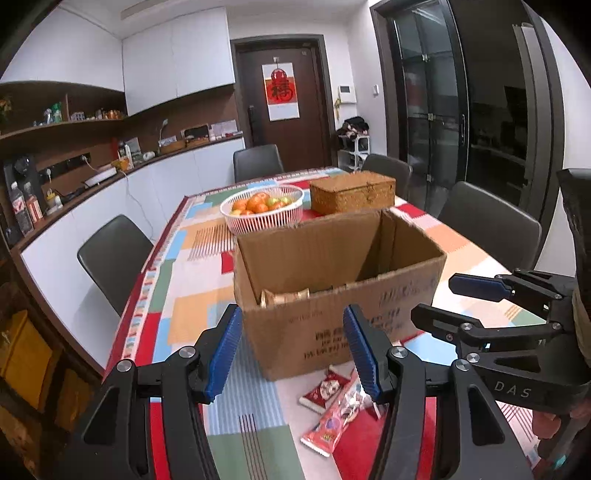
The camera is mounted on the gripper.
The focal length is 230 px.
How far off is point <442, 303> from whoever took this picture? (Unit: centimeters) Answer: Around 33.1 cm.
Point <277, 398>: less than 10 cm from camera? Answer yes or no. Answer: No
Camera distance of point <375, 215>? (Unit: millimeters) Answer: Around 331 mm.
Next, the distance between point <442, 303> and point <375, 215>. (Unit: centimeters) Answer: They're about 20.1 cm apart.
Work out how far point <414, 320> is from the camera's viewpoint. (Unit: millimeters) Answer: Its depth is about 135 mm.
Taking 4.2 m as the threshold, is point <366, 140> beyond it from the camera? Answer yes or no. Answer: No
